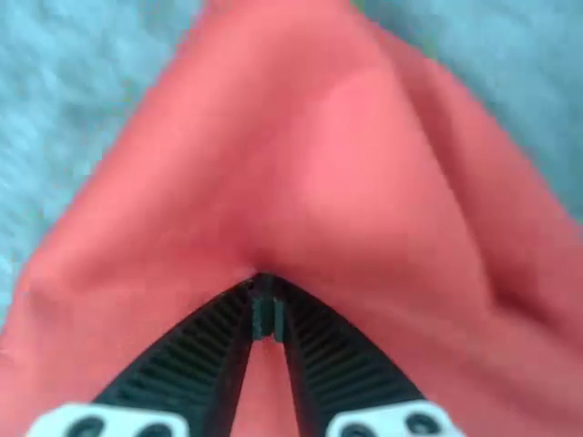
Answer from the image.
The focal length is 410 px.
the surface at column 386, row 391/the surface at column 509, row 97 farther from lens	surface at column 509, row 97
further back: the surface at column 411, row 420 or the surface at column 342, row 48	surface at column 342, row 48
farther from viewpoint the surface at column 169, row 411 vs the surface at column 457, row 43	surface at column 457, row 43
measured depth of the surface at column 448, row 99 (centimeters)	10.1
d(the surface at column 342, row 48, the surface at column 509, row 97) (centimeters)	4.4
